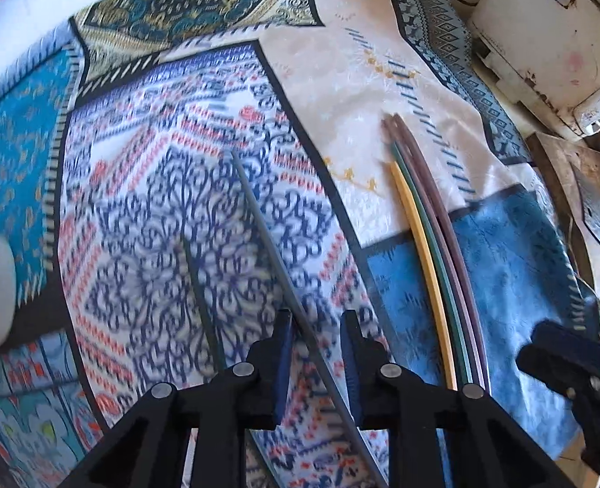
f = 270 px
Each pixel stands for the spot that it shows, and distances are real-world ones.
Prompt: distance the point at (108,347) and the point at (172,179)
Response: It comes to 0.100 metres.

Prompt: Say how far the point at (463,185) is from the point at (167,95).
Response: Close to 0.224 metres.

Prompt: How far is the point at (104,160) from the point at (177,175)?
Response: Around 0.061 metres, point to point.

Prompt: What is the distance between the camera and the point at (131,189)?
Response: Around 0.135 metres.

